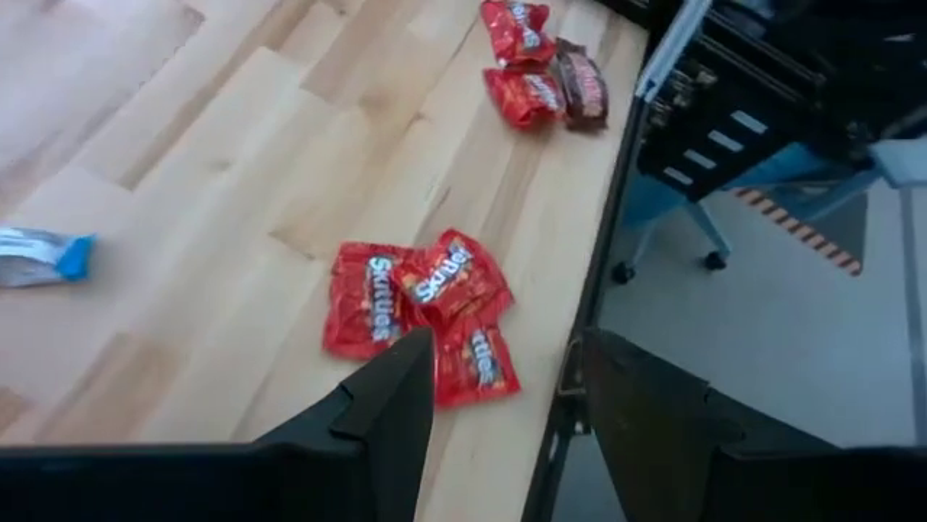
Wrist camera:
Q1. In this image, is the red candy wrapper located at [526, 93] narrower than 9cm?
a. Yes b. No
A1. a. Yes

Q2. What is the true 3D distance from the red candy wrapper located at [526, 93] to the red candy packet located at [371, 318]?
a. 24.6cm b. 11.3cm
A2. a. 24.6cm

